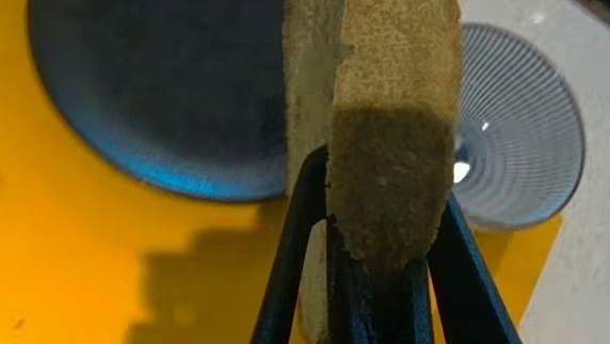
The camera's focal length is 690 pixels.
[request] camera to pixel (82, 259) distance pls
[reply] 34 cm
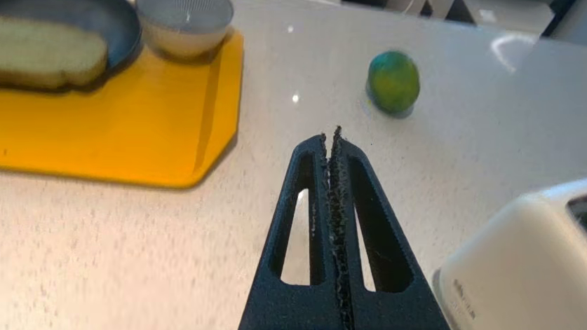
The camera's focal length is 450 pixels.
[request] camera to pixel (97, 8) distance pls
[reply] 57 cm
